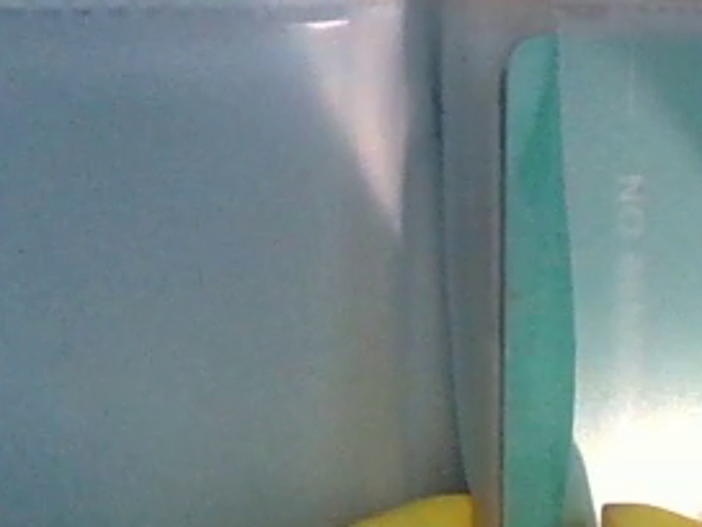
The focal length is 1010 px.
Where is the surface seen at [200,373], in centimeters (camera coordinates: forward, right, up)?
(8.8, -1.2, -0.9)

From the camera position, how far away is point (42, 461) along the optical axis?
8.6 cm

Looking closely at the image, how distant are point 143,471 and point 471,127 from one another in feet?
0.131

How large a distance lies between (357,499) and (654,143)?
43 millimetres

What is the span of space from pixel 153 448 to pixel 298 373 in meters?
0.013

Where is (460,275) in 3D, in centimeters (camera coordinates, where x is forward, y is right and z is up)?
(9.1, 1.0, -0.1)

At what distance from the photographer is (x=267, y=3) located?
0.277ft

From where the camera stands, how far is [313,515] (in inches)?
3.66

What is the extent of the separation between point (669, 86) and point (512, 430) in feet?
0.118

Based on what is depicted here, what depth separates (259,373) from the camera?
0.089 m

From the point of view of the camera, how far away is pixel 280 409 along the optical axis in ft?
0.296

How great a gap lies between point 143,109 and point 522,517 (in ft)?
0.163

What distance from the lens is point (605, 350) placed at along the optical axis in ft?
0.308

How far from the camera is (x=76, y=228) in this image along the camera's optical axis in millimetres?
84

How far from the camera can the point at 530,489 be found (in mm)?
94

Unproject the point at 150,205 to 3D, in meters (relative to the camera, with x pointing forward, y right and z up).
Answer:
(0.085, -0.016, 0.005)

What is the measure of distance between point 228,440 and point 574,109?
42mm

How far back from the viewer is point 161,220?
85 millimetres
